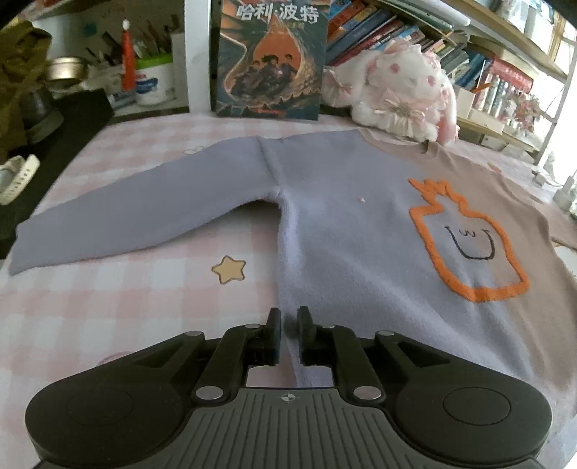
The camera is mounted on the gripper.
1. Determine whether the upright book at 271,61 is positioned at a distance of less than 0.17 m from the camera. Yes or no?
no
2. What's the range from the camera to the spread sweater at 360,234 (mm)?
It's about 223 mm away.
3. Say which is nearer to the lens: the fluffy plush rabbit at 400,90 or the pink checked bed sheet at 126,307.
It's the pink checked bed sheet.
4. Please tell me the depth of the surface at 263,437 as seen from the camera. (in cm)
It's roughly 4.5 cm from the lens.
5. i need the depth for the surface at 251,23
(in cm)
Its depth is about 30.1 cm.
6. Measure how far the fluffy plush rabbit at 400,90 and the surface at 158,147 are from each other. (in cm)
Roughly 37.8 cm.
